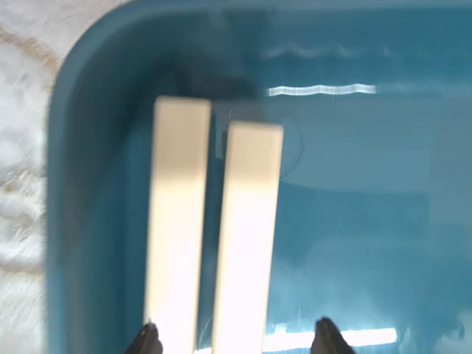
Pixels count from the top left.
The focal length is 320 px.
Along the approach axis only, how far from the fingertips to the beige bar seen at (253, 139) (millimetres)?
Around 75 mm to go.
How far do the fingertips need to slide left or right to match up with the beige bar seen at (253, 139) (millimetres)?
That's 7 mm right.
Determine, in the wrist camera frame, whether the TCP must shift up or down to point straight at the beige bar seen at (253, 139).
Shift up.
